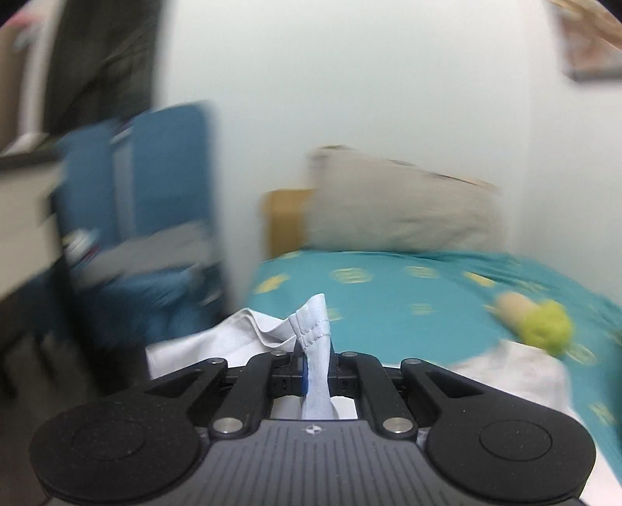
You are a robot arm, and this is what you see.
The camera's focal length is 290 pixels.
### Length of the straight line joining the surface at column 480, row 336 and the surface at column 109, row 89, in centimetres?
163.4 cm

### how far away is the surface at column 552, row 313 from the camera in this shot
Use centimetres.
38.7 cm

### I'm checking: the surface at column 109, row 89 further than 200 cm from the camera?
Nope

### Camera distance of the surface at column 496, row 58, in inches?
30.7 in

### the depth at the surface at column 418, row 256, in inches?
32.4 in

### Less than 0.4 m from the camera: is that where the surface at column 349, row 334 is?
Nope

